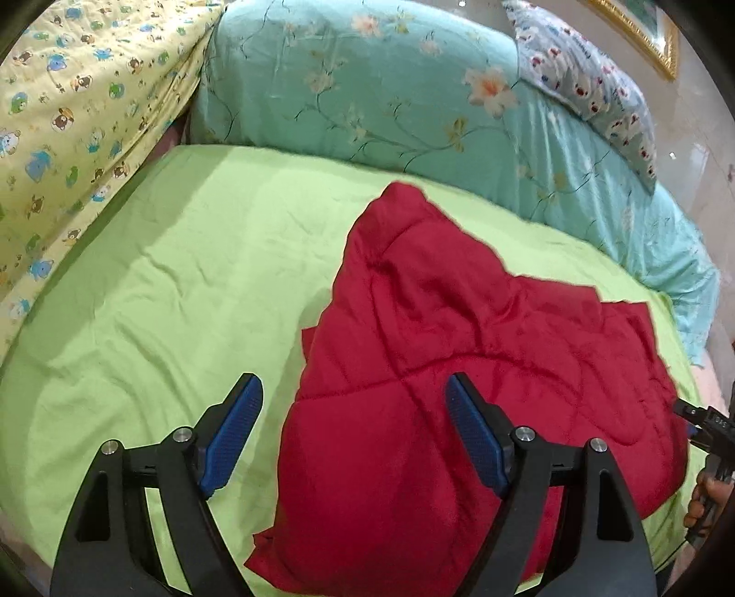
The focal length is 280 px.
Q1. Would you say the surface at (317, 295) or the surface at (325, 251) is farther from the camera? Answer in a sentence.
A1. It would be the surface at (325, 251).

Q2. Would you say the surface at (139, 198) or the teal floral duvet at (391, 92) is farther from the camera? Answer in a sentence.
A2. It would be the teal floral duvet at (391, 92).

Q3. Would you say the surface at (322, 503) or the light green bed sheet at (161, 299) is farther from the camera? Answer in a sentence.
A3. It would be the light green bed sheet at (161, 299).

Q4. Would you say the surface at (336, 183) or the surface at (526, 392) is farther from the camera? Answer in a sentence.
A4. It would be the surface at (336, 183).

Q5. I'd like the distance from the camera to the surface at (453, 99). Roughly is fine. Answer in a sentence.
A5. That's 382 millimetres.

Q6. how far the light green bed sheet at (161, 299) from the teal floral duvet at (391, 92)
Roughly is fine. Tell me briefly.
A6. Around 466 millimetres, point to point.

